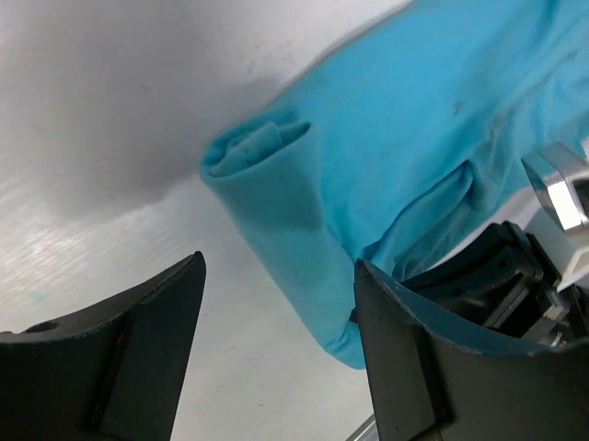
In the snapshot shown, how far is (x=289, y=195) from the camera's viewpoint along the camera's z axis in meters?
0.17

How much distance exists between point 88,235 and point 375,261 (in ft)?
0.62

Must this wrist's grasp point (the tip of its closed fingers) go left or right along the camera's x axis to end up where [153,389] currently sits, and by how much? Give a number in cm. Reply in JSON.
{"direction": "left", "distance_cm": 3.2}

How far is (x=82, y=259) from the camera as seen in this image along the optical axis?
17.0cm

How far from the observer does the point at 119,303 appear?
9.2cm

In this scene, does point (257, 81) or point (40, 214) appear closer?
point (40, 214)

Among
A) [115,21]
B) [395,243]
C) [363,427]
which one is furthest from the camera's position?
[363,427]

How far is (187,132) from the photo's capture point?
0.17 m

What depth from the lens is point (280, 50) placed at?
6.97 inches

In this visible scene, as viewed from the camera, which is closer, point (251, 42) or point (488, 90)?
point (251, 42)

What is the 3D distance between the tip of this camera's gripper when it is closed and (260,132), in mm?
65

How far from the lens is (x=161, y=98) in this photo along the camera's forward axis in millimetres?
158

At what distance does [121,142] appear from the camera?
0.16 meters

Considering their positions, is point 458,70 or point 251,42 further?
point 458,70

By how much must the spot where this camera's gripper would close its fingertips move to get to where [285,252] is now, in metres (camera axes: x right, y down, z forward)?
(0.002, -0.002, 0.042)

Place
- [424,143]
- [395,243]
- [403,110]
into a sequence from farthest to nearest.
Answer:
[395,243]
[424,143]
[403,110]

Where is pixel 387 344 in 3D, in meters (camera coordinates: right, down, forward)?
(0.026, 0.034, 0.099)

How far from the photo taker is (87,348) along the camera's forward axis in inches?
2.63

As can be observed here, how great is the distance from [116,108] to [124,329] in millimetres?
107

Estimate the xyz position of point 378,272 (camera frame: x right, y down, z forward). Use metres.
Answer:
(0.030, 0.017, 0.126)

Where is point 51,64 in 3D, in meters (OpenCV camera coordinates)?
(-0.091, -0.060, 0.134)

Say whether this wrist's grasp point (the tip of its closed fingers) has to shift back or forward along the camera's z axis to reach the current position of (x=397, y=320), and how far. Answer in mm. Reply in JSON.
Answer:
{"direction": "back", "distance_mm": 59}

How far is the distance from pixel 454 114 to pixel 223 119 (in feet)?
0.56

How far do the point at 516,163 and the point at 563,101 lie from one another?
6.5cm

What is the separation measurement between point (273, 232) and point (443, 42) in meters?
0.16

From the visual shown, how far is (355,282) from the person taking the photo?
15.6 cm
